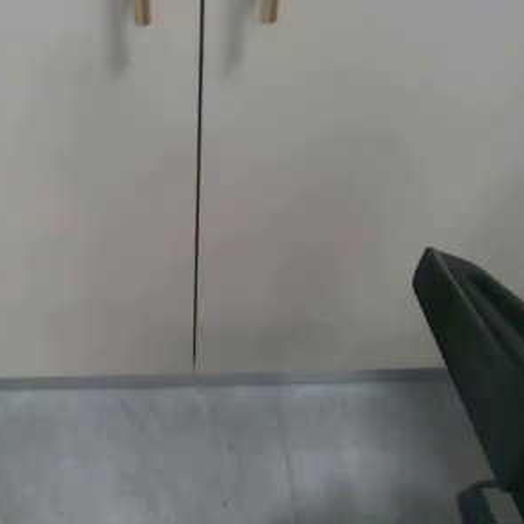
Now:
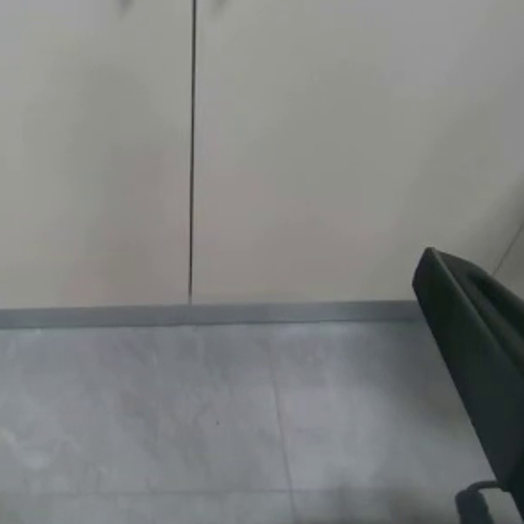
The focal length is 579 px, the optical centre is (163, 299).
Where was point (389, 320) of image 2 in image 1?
[411, 380]
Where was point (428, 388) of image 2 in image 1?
[457, 462]
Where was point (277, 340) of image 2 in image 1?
[290, 404]
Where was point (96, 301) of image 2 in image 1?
[90, 370]
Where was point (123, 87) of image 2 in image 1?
[116, 157]
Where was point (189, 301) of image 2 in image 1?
[193, 369]
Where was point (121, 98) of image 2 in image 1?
[114, 168]
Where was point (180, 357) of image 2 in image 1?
[183, 424]
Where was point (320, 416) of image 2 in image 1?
[338, 496]
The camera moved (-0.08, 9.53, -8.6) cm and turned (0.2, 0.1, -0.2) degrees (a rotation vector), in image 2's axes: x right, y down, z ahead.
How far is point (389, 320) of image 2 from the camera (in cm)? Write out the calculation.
Same point in image 1: (411, 380)
Lens distortion: small
Without the rotation = (411, 380) rotated by (-0.2, -0.1, 0.2) degrees = (410, 383)
Parallax in y = 383 - 320 = 63 px
Pixels from centre = 383 - 299 = 84 px
Depth = (focal length * move down - pixels from centre * move ahead) / parallax = (579 * 9.53 - 84 * (-8.6)) / 63 = (5517.87 - (-722.4)) / 63 = 6240.27 / 63 = 99.1 cm
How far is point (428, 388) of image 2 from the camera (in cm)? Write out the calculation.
Same point in image 1: (457, 462)
Lens distortion: small
Without the rotation = (457, 462) rotated by (-0.2, -0.1, 0.2) degrees = (455, 465)
Parallax in y = 465 - 388 = 77 px
Pixels from centre = 465 - 299 = 166 px
Depth = (focal length * move down - pixels from centre * move ahead) / parallax = (579 * 9.53 - 166 * (-8.6)) / 77 = (5517.87 - (-1427.6)) / 77 = 6945.47 / 77 = 90.2 cm
